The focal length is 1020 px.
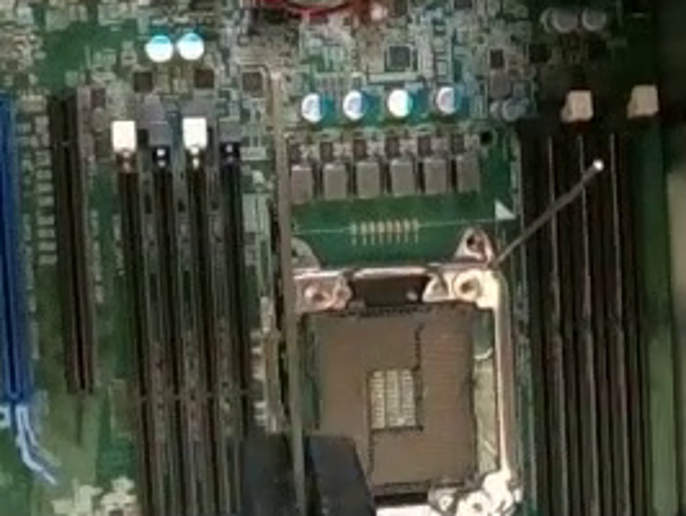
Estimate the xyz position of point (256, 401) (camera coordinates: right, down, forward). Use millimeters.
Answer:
(-28, 44, 320)

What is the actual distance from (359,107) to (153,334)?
0.094 m

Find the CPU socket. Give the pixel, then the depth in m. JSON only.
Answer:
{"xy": [401, 383], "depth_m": 0.328}

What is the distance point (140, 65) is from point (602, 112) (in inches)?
5.66

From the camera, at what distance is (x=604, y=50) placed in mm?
331

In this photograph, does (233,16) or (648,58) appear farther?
(648,58)

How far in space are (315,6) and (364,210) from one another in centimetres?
6.5

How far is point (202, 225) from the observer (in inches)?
12.22

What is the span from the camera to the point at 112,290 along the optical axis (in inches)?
12.26

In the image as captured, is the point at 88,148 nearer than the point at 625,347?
Yes

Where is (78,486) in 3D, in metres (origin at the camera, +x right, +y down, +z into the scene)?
(-0.083, 0.071, 0.315)

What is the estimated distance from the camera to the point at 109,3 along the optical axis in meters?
0.302

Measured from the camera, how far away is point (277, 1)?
30.6 cm

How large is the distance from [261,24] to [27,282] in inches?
4.25

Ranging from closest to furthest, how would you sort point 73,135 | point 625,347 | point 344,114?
1. point 73,135
2. point 344,114
3. point 625,347

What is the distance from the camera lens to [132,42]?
11.97 inches

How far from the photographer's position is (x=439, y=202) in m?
0.326

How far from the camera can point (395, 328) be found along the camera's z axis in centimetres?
32.6
